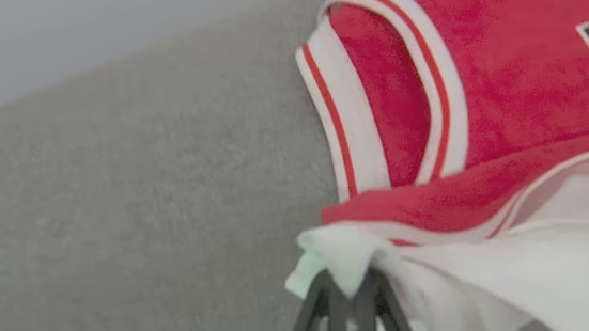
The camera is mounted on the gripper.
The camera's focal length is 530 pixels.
**Question:** depth from camera for the point at <265, 148>
[inches]
**Answer:** 10.8 in

**Question:** How far into the scene is the point at <250, 234>, counting from the camera? [inches]
**Answer:** 9.9 in

**Question:** need distance the point at <139, 300> to the point at <265, 148>
[inches]
**Answer:** 3.8 in

**Question:** Give me the depth of the point at <2, 142>. [inches]
**Answer:** 13.6 in

**Question:** dist the point at <459, 61> to the point at <250, 234>? [inches]
**Answer:** 5.1 in

**Question:** Give me the depth of the point at <459, 61>. [inches]
**Answer:** 9.8 in

